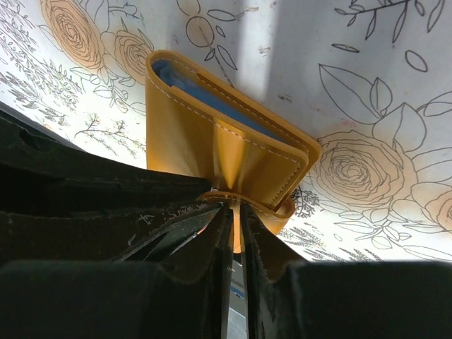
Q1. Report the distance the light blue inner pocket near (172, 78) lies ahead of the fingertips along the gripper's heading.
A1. around 2.5cm

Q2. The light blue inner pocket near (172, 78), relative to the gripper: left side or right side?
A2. left

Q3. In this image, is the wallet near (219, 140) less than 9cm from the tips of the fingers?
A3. yes

